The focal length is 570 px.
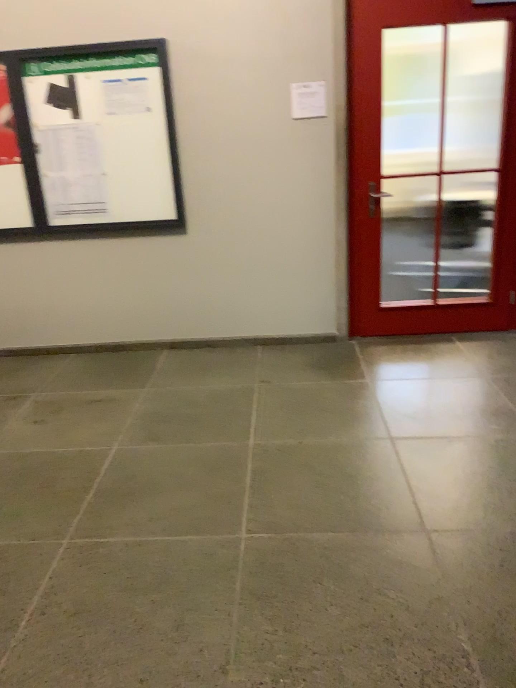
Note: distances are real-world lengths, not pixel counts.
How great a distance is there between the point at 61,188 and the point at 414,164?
2321 millimetres

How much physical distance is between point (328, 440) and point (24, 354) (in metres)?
2.49

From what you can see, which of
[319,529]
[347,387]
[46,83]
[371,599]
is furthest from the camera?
[46,83]

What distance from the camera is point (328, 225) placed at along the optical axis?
3.86 meters

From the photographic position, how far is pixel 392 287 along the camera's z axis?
4.01 m

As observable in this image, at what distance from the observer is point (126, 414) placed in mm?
3143

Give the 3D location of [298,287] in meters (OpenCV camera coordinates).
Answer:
(0.29, -0.34, 3.99)

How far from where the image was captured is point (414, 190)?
12.4 feet

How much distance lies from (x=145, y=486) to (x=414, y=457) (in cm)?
120

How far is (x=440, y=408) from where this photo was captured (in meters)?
2.98

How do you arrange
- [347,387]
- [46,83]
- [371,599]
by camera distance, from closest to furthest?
[371,599] → [347,387] → [46,83]

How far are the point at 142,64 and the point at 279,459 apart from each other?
255cm

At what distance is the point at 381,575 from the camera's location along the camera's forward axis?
6.18ft

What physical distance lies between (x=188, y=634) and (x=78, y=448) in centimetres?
134

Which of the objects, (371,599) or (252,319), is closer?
(371,599)

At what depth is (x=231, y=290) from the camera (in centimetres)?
400

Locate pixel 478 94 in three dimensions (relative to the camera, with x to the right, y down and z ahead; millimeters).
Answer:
(1395, -1526, 3598)

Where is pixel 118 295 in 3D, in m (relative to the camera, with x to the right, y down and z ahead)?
(-0.98, -0.29, 4.03)

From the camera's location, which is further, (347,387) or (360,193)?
(360,193)

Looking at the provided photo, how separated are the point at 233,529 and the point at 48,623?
70 centimetres

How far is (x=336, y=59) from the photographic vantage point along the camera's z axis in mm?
3543

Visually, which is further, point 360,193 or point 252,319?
point 252,319

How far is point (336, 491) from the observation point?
2.35 m
